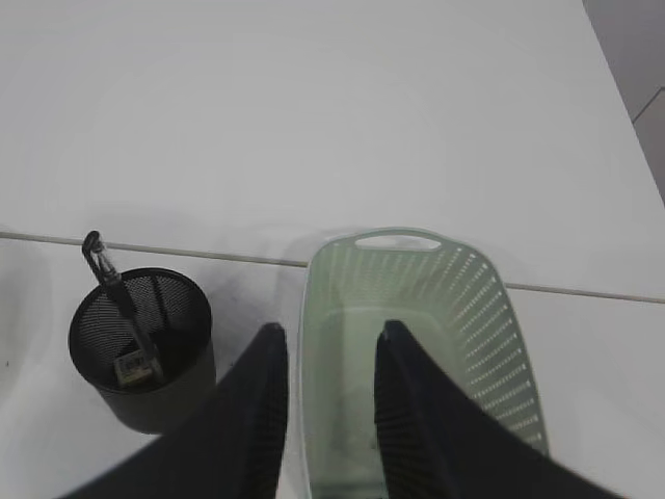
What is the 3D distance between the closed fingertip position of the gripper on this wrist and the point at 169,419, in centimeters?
27.8

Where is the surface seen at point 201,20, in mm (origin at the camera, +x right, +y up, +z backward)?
(-169, 265, -651)

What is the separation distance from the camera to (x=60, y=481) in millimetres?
351

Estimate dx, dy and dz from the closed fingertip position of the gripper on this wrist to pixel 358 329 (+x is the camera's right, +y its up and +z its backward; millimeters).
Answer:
(22, -61, -319)

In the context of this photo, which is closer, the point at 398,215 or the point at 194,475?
the point at 194,475

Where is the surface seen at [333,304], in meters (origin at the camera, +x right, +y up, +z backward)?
(-0.001, -0.065, -0.441)

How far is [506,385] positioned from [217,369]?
0.725ft

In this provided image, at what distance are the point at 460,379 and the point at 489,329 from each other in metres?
0.057

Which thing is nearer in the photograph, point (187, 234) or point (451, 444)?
point (451, 444)

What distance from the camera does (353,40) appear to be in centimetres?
66.9

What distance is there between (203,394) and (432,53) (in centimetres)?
51.6

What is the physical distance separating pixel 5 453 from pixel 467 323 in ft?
1.164

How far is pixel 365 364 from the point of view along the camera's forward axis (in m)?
0.424

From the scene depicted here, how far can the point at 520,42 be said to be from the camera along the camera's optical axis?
2.334 ft

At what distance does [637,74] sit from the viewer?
981 millimetres

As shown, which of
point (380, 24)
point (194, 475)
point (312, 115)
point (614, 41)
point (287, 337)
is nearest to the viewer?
point (194, 475)

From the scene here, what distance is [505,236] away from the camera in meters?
0.521

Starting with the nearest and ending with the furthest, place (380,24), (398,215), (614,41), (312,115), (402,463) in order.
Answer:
1. (402,463)
2. (398,215)
3. (312,115)
4. (380,24)
5. (614,41)

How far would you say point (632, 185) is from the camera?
58.6 cm

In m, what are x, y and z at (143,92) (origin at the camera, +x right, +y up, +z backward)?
(-0.211, 0.152, -0.570)

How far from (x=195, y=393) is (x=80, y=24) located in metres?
0.494

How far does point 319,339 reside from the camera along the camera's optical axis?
42.9 centimetres

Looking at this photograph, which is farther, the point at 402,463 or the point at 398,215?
the point at 398,215

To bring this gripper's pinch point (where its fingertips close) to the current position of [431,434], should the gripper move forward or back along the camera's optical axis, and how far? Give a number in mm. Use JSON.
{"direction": "back", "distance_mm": 48}

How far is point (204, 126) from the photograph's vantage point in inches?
21.75

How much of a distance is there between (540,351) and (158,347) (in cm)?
32.7

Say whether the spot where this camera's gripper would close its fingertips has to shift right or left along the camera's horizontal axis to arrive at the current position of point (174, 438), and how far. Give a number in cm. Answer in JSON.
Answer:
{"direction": "left", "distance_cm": 2.2}
